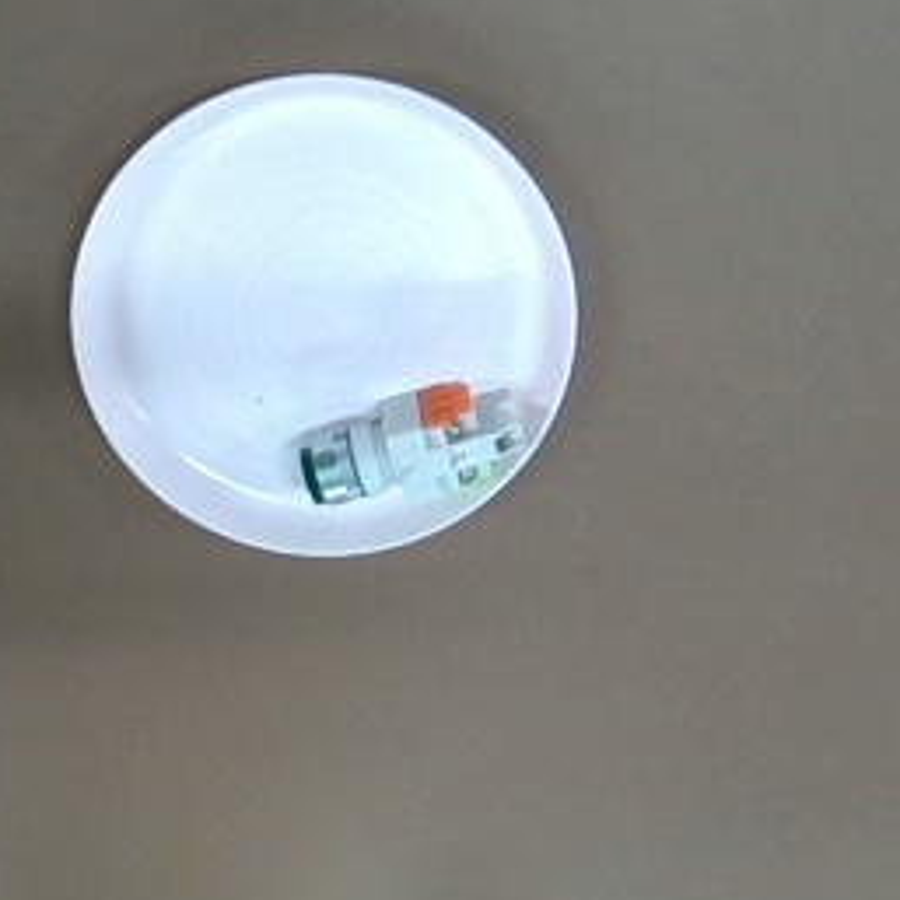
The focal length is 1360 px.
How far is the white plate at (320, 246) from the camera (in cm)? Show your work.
Actual size ≈ 18.4 cm
Opposite edges: (152, 488), (496, 144)
Size in the image = sqrt((496 - 152)^2 + (488 - 144)^2) = 486 px
Distance from the camera = focal length * actual size / size in the image = 1360 * 18.4 / 486 = 51.5 cm
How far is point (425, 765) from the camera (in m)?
0.602
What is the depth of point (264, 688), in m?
0.585
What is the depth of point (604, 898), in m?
0.636
